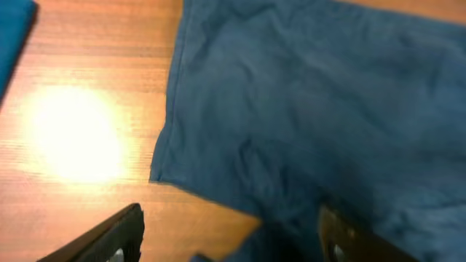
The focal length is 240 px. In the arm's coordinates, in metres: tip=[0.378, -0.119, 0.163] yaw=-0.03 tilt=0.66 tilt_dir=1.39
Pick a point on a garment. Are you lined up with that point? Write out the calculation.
Garment: pixel (316, 90)
Going straight down, the gripper lands at: (214, 192)
Gap right in the image ≈ 0.123 m
Gap up in the image ≈ 0.123 m
Image right, in the arm's axes = (cos(yaw), sin(yaw)) = (cos(-0.03), sin(-0.03)) = (1.000, -0.030)
Image up, in the arm's axes = (-sin(yaw), cos(yaw)) = (0.030, 1.000)
Move = gap right × image right + gap up × image up = 0.123 × (1.000, -0.030) + 0.123 × (0.030, 1.000) = (0.127, 0.119) m
Target = tip + move = (0.378, -0.119) + (0.127, 0.119) = (0.505, 0.000) m
Distance to move = √(0.127² + 0.119²) = 0.174 m
Lined up (within 0.02 m)? 0.174 ≥ 0.02, so no
